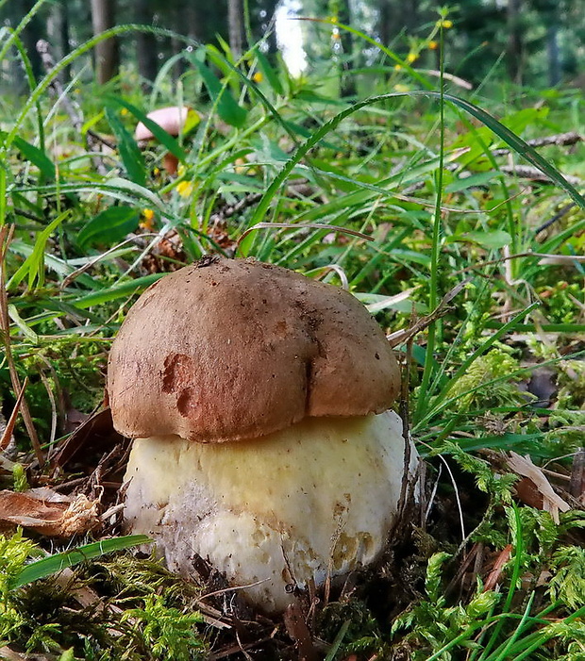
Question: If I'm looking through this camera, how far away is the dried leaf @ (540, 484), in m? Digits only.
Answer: 0.253

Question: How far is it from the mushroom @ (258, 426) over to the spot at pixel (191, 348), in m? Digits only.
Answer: 0.027

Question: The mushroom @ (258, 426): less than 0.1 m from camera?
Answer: No.

